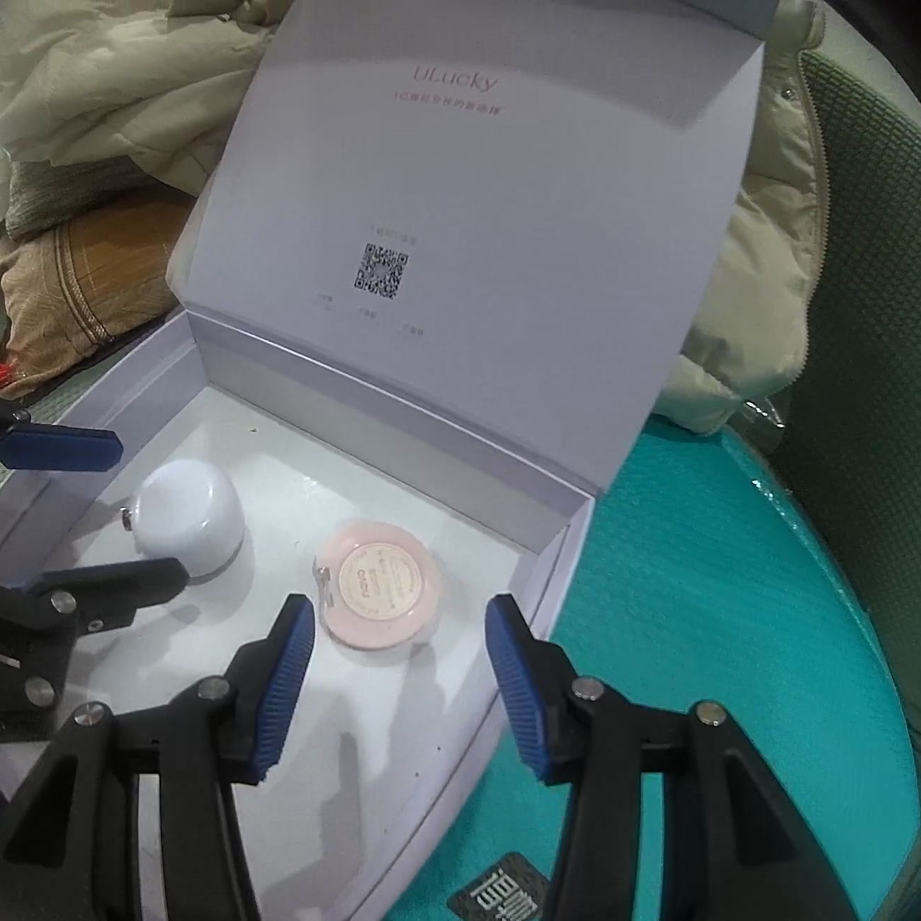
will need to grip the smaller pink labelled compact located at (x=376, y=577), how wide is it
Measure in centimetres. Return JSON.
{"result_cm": 4.9}

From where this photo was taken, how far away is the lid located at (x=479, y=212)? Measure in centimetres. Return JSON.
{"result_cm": 12.7}

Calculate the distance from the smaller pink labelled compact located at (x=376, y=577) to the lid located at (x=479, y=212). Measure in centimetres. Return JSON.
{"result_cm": 14.3}

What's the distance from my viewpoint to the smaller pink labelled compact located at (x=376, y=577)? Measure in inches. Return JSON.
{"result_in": 6.8}

